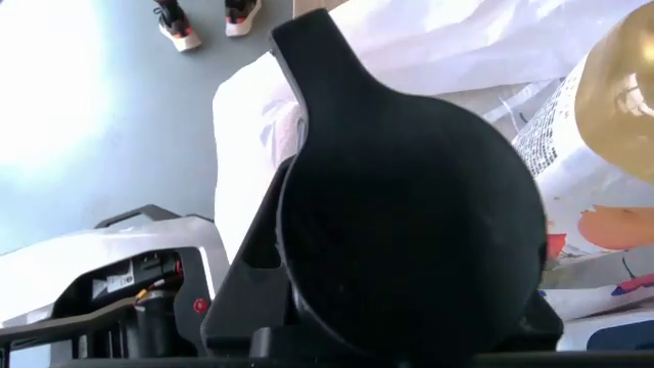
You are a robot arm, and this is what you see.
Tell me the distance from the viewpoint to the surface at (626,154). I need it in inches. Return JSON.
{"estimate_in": 4.2}
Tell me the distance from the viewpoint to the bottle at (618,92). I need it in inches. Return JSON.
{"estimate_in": 4.3}
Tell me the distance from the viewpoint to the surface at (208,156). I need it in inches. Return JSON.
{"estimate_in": 44.5}
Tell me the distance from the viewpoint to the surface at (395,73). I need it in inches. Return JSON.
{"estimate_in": 10.4}
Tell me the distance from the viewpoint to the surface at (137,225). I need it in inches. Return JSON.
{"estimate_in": 31.7}
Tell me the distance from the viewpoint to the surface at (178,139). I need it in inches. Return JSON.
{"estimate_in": 45.6}
